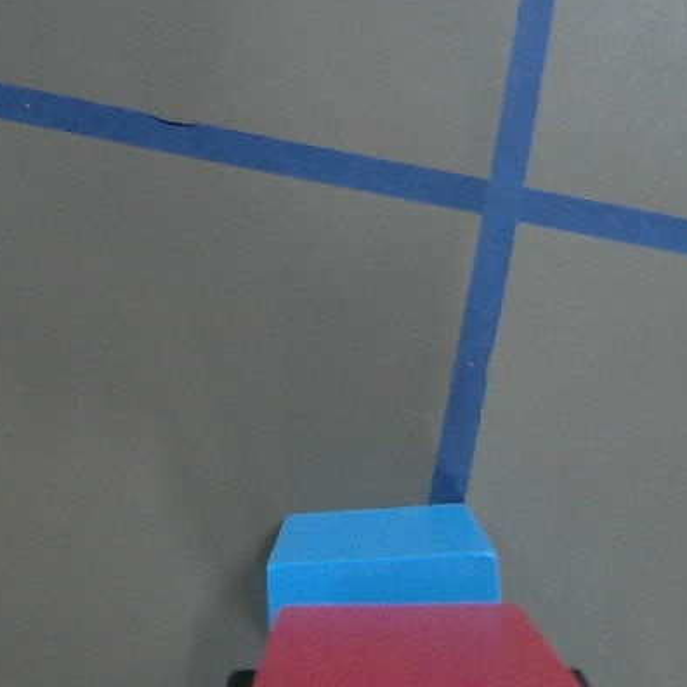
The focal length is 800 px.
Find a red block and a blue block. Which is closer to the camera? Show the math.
Red block: at (471, 644), depth ≈ 14.2 cm
Blue block: at (386, 557), depth ≈ 17.3 cm
Depths: 14.2 < 17.3
Closer: red block
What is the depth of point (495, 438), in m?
0.222
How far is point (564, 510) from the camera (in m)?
0.221
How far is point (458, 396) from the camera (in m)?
0.222
